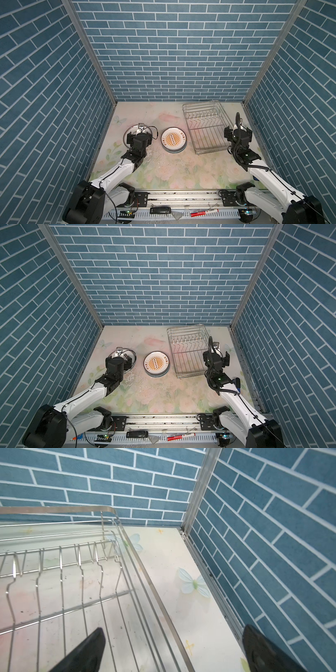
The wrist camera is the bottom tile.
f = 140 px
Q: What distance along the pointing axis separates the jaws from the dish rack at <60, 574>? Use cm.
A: About 20.2 cm
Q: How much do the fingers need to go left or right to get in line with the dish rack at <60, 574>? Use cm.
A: Left by 24.9 cm
